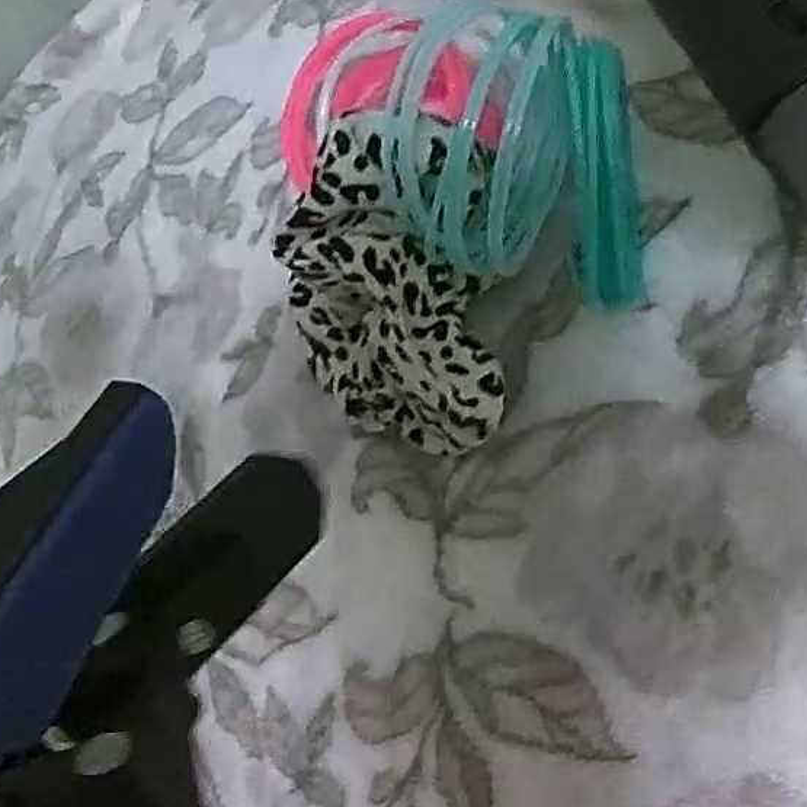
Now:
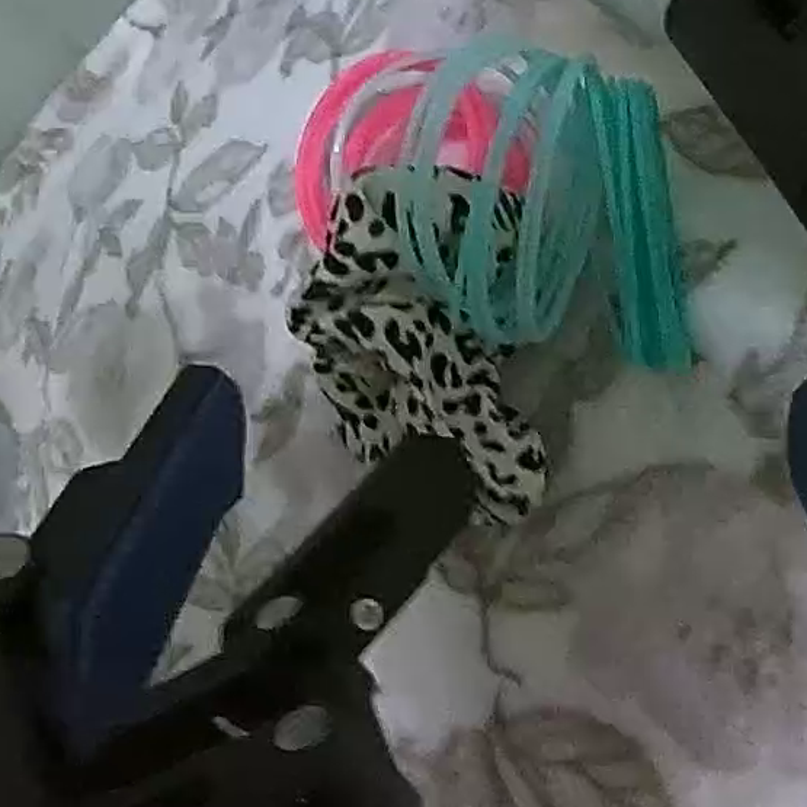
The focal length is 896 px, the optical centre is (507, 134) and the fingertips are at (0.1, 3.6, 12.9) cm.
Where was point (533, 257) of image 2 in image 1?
[503, 201]
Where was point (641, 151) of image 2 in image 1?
[608, 108]
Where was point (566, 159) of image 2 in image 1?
[537, 115]
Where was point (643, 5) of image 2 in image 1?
out of view
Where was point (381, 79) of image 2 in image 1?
[366, 39]
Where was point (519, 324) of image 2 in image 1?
[488, 260]
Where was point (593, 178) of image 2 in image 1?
[563, 132]
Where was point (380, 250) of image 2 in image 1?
[363, 184]
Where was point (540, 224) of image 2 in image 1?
[510, 173]
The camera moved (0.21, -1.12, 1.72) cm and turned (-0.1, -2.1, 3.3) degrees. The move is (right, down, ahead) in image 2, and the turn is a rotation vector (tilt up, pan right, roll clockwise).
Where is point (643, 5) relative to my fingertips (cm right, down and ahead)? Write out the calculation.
Same point in image 1: out of view, so can't triangulate
Estimated depth ≈ 18.2 cm
Right of the camera = (x - centre x) · depth / focal length = (643 - 507) · 18.2 / 896 = 2.8 cm
Down from the camera = (y - centre y) · depth / focal length = (5 - 134) · 18.2 / 896 = -2.6 cm
From the fingertips = (right, down, depth) - fingertips = (2.8, -2.6, 18.2) - (0.1, 3.6, 12.9) = (2.7, -6.2, 5.3) cm
Would closing now pinch that exact spot? no
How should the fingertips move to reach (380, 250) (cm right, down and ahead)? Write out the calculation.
Same point in image 1: (363, 184)
Lens distortion: small
Corrected for the turn = (363, 184) rotated by (0.1, 2.1, -3.3) degrees = (400, 189)
Parallax in y = 189 - 250 = -61 px
Pixels from centre = 189 - 134 = 55 px
Depth = (focal length · move down - pixels from centre · move ahead) / parallax = (896 · (-1.12) - 55 · 1.72) / (-61) = (-1003.52 - 94.6) / (-61) = -1098.12 / (-61) = 18.0 cm
Right of the camera = (x - centre x) · depth / focal length = (380 - 507) · 18.0 / 896 = -2.6 cm
Down from the camera = (y - centre y) · depth / focal length = (250 - 134) · 18.0 / 896 = 2.3 cm
From the fingertips = (right, down, depth) - fingertips = (-2.6, 2.3, 18.0) - (0.1, 3.6, 12.9) = (-2.7, -1.3, 5.1) cm
Would closing now pinch that exact spot? no
